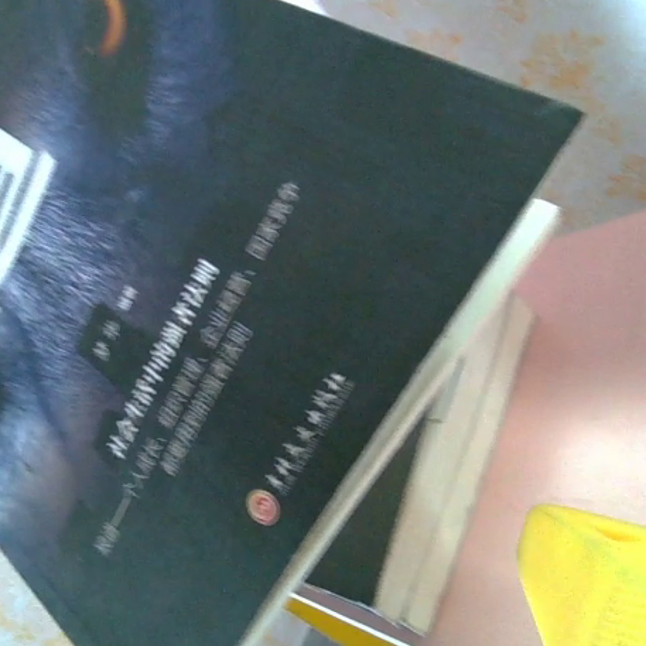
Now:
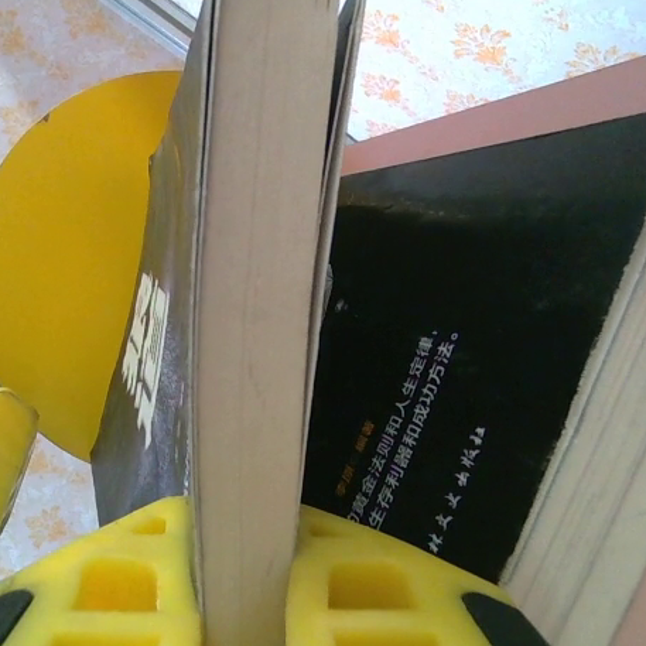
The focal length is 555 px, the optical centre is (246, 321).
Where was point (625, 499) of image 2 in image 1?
[482, 403]
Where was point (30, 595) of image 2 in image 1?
on the gripper
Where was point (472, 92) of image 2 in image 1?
hidden
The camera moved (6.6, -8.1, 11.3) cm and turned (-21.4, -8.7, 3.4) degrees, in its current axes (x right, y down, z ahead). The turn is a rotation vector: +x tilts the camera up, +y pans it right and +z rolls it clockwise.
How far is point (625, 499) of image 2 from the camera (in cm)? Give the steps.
Same point in image 1: (482, 403)
Lens distortion: small
With the camera's turn undone = (482, 403) rotated by (21.4, 8.7, -3.4) degrees = (595, 172)
Shift in y = 172 - 499 = -327 px
Pixels from centre = 172 - 321 = -149 px
Depth = (focal length · move down - pixels from centre · move ahead) / shift = (555 · (-8.1) - (-149) · 11.3) / (-327) = (-4495.5 - (-1683.7)) / (-327) = -2811.8 / (-327) = 8.6 cm
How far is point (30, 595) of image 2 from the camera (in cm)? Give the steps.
Same point in image 1: it moves with the camera, so can't triangulate
Estimated depth ≈ 6.2 cm
